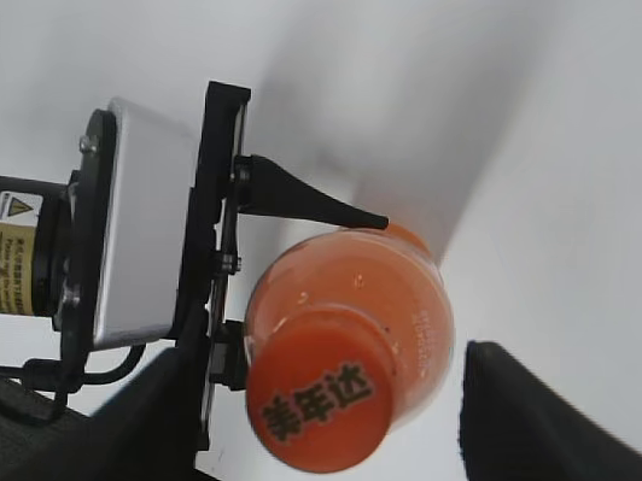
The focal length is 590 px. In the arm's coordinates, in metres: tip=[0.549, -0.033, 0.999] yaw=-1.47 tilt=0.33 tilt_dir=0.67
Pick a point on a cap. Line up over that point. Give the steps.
Cap: at (320, 405)
Where the gripper would land: (330, 391)
Error right in the image ≈ -0.001 m
Error up in the image ≈ 0.001 m
Image right, in the arm's axes = (cos(yaw), sin(yaw)) = (cos(-1.47), sin(-1.47)) = (0.101, -0.995)
Image up, in the arm's axes = (-sin(yaw), cos(yaw)) = (0.995, 0.101)
Move = error right × image right + error up × image up = -0.001 × (0.101, -0.995) + 0.001 × (0.995, 0.101) = (0.001, 0.001) m
New position = tip + move = (0.549, -0.033) + (0.001, 0.001) = (0.550, -0.032) m
Distance to move = √(0.001² + 0.001²) = 0.001 m
Lined up before moving (within 0.02 m)? 0.001 < 0.02, so yes
